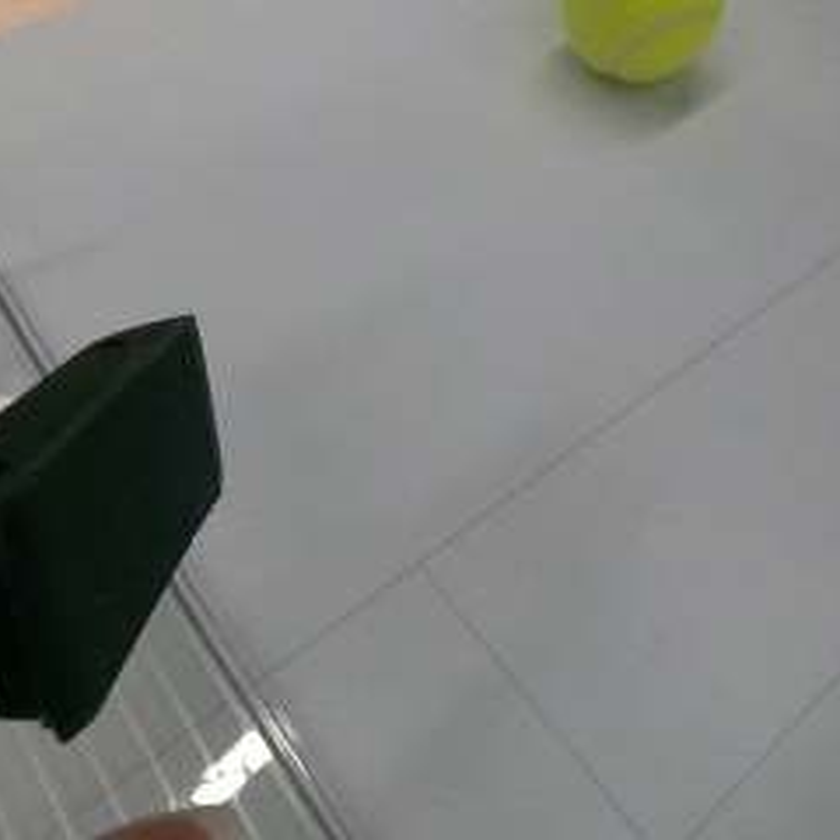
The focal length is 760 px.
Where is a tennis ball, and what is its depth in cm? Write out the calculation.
Position in the image: (638, 40)
Edge pixels: (572, 42), (705, 42)
Size in pixels = 705 - 572 = 133 px
Real size ≈ 5.1 cm
Distance = focal length · real size / size in pixels = 760 · 5.1 / 133 = 29.1 cm
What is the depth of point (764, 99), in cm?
31.9
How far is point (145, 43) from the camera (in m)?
0.32
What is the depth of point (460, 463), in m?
0.22
